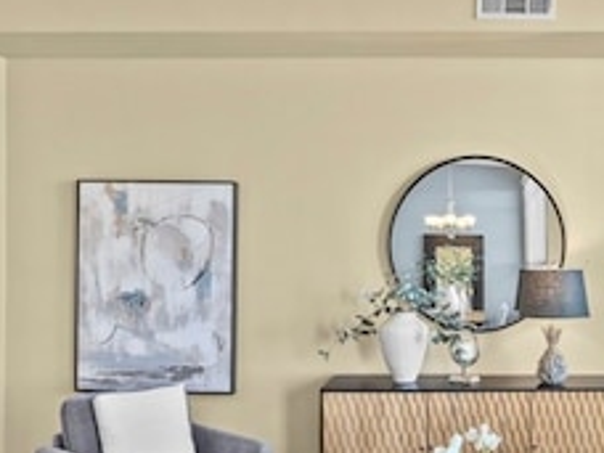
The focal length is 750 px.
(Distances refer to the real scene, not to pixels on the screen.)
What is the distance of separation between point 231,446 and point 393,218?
1445 mm

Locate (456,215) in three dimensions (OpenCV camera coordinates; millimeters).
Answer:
(851, -58, 3992)

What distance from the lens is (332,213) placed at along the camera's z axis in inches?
165

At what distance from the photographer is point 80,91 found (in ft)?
14.9

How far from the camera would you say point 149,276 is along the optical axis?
4.35 meters

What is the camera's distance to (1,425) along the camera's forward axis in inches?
179

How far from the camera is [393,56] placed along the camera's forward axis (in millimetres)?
4105

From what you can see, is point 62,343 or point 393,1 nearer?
point 393,1

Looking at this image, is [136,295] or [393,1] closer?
[393,1]

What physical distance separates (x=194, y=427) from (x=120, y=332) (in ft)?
3.18

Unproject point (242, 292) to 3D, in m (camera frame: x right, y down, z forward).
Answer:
(-0.28, 0.37, 4.27)

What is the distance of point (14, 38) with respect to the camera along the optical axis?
421 centimetres

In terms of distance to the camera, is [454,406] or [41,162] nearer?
[454,406]

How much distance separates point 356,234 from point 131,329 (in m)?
1.32

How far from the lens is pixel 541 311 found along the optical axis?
138 inches

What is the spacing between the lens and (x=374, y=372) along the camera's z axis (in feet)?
13.4

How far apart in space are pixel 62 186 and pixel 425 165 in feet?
6.52

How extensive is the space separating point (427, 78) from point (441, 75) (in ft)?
0.24

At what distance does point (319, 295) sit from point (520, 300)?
1.13 m

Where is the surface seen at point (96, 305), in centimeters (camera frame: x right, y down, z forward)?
(-105, 44, 441)

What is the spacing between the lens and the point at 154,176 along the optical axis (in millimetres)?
4408
